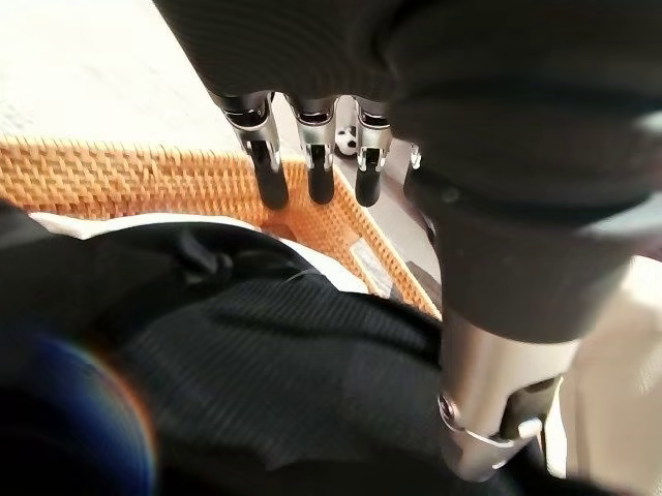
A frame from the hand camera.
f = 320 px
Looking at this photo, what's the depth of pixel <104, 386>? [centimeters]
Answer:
Approx. 13.3 centimeters
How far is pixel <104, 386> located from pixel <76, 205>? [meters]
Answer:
Approx. 0.142 meters
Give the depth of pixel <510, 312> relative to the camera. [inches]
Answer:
Approx. 2.5 inches
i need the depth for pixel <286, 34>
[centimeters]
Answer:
Approx. 6.1 centimeters
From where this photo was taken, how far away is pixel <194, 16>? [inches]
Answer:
Approx. 2.5 inches
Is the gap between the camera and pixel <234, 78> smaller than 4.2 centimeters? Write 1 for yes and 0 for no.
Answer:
0
